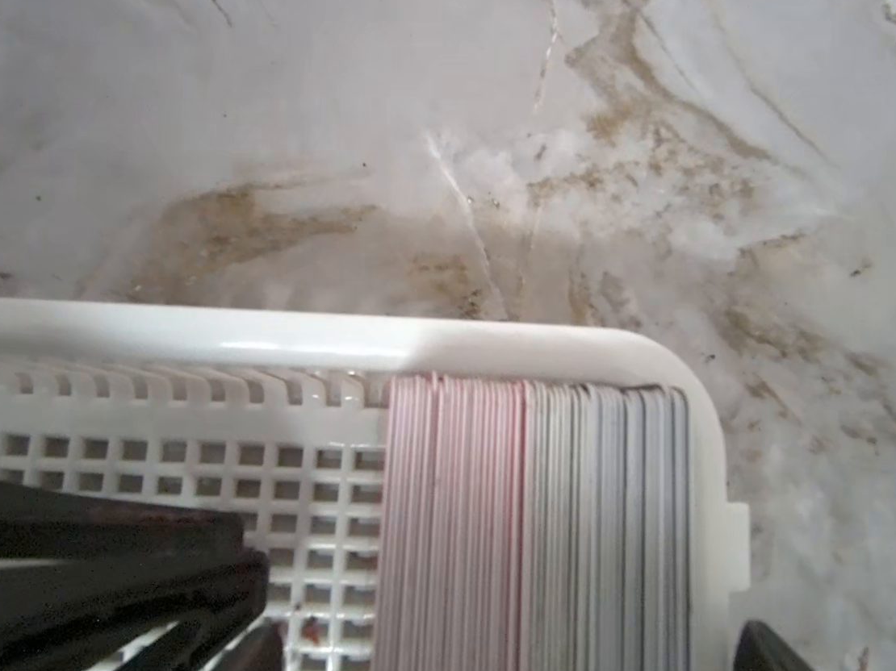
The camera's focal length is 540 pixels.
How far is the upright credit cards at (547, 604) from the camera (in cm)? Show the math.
Real size ≈ 4.5 cm
Opposite edges: (376, 604), (690, 605)
Size in pixels = √((690 − 376)² + (605 − 604)²) = 314 px
Depth = focal length × real size ÷ size in pixels = 540 × 4.5 ÷ 314 = 7.7 cm
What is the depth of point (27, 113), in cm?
14.6
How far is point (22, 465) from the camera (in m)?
0.133
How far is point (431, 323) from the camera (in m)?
0.099
